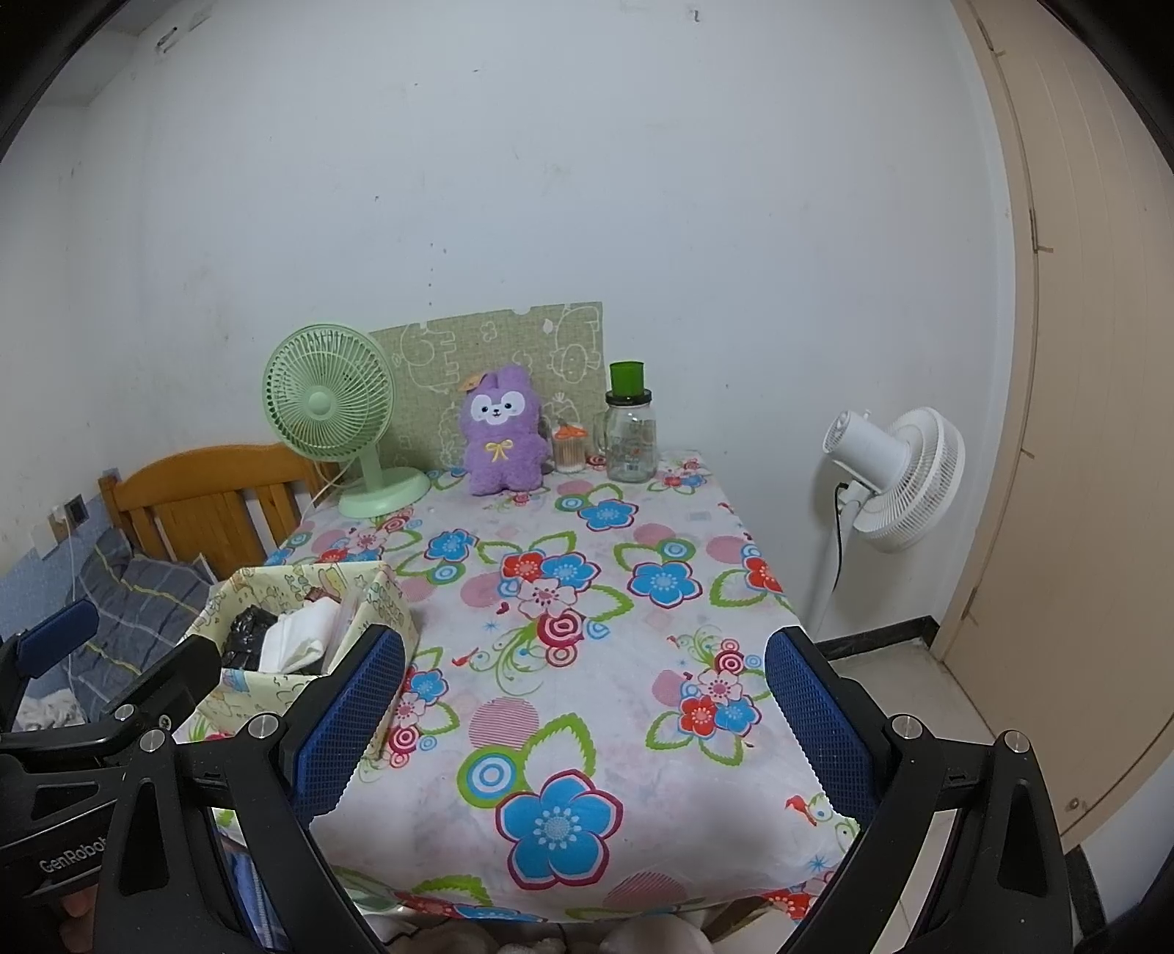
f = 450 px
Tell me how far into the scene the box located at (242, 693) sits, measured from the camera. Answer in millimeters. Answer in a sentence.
The depth of the box located at (242, 693) is 252 millimeters.

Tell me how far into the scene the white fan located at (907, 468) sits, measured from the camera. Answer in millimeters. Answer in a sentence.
The depth of the white fan located at (907, 468) is 655 millimeters.

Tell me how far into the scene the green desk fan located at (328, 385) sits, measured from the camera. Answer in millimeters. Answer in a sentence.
The depth of the green desk fan located at (328, 385) is 555 millimeters.

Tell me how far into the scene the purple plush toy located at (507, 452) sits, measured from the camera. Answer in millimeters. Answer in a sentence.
The depth of the purple plush toy located at (507, 452) is 704 millimeters.

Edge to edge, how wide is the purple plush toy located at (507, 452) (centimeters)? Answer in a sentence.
The breadth of the purple plush toy located at (507, 452) is about 12.1 centimeters.

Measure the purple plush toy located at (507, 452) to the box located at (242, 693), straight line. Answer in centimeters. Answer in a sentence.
The straight-line distance between the purple plush toy located at (507, 452) and the box located at (242, 693) is 52.6 centimeters.

